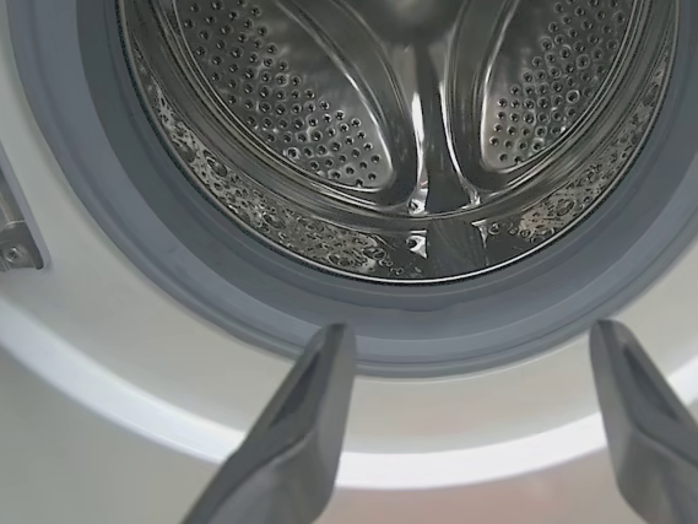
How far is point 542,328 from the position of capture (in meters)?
0.34

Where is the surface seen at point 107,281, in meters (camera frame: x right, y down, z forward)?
(-0.121, 0.011, 0.334)

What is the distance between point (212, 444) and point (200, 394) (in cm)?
3.1

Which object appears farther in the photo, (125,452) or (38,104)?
(125,452)

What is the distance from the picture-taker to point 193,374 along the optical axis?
36.2 cm

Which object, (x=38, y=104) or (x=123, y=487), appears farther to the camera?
(x=123, y=487)

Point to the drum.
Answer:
[412, 50]

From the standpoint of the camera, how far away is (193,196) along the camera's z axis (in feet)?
1.12

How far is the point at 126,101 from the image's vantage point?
1.044 ft

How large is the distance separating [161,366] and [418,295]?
5.86 inches

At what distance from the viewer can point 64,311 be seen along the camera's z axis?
1.120 ft

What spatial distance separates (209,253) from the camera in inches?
12.78

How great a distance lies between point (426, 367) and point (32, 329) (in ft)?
0.68

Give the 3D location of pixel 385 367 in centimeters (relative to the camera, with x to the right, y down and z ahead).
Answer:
(2.2, 6.2, 35.5)

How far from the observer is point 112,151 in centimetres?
29.8

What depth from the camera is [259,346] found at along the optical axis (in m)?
0.35

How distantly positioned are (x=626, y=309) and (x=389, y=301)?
0.449ft
